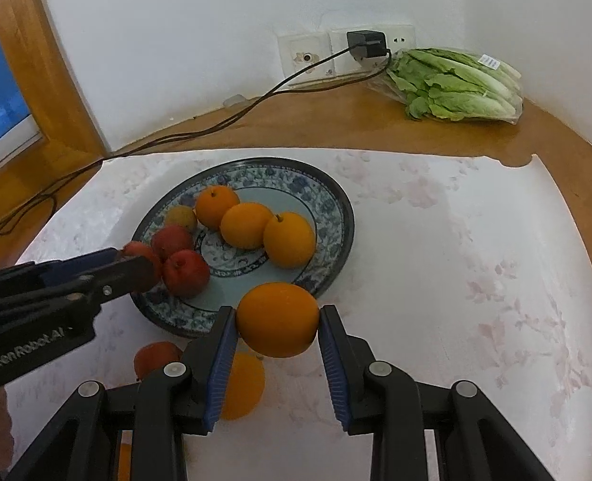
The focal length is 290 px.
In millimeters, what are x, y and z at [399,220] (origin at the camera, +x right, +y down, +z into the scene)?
(80, -16, 216)

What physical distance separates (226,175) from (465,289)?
220 mm

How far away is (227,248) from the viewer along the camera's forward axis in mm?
214

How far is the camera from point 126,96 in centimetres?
37.1

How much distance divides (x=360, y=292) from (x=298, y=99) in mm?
338

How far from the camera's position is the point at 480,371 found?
0.427 feet

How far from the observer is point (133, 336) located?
0.580ft

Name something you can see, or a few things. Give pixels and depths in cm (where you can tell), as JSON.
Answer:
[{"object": "charger cable", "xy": [203, 131]}, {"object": "red apple", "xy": [158, 357], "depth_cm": 14.2}]

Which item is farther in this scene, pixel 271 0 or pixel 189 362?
pixel 271 0

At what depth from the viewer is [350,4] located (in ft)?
1.214

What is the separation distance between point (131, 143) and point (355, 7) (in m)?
0.448

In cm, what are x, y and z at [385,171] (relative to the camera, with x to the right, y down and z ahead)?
(8.2, -6.2, 25.7)

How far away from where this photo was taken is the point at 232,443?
127mm

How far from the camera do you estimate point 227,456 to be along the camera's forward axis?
0.400 feet

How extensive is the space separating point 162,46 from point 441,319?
480mm

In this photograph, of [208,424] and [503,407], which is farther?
[503,407]

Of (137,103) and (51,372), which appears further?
(137,103)

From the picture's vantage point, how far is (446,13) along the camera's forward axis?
39.9 cm
